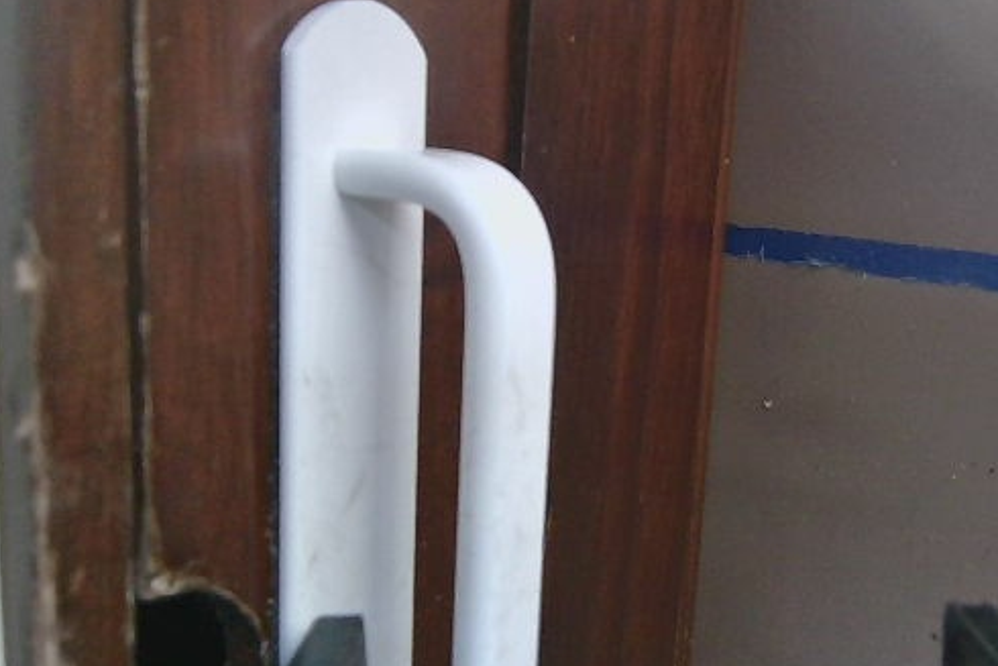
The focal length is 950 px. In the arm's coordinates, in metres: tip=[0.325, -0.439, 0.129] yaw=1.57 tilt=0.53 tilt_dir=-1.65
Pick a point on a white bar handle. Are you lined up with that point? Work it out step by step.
White bar handle: pixel (355, 60)
Going straight down, the gripper lands at: (851, 457)
Offset right in the image ≈ -0.027 m
Offset up in the image ≈ 0.093 m
Image right, in the arm's axes = (cos(yaw), sin(yaw)) = (cos(1.57), sin(1.57)) = (0.001, 1.000)
Image up, in the arm's axes = (-sin(yaw), cos(yaw)) = (-1.000, 0.001)
Move = offset right × image right + offset up × image up = -0.027 × (0.001, 1.000) + 0.093 × (-1.000, 0.001) = (-0.093, -0.027) m
New position = tip + move = (0.325, -0.439) + (-0.093, -0.027) = (0.232, -0.466) m
Length of the move = √((-0.093)² + (-0.027)²) = 0.097 m
Lined up (within 0.02 m)? 0.097 ≥ 0.02, so no
